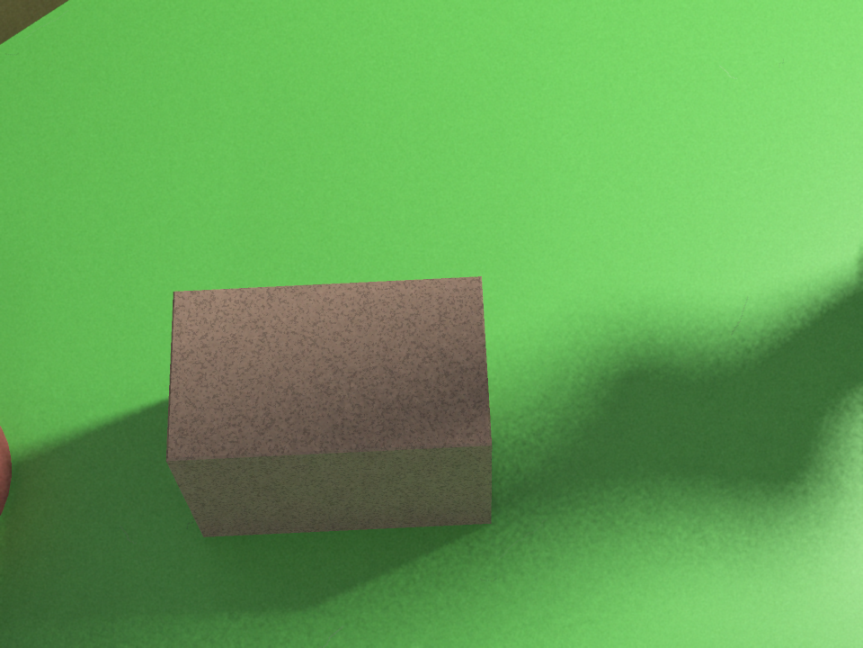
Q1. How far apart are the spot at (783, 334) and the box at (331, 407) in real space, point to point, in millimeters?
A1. Roughly 216 mm

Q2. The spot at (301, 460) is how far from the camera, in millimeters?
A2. Roughly 565 mm

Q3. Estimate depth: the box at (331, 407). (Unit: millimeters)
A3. Roughly 567 mm

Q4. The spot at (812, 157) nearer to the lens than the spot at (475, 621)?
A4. No

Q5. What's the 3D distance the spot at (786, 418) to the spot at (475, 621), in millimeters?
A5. Roughly 157 mm

